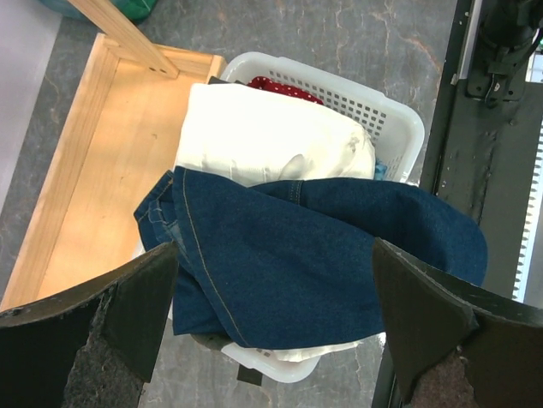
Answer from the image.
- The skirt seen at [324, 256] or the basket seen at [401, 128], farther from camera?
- The basket lies farther out.
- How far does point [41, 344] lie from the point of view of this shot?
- Around 6.4 cm.
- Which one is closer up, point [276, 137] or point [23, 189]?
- Point [276, 137] is nearer.
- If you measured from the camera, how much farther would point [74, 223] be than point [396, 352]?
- by 46.4 cm
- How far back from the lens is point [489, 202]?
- The depth is 44.1 cm.
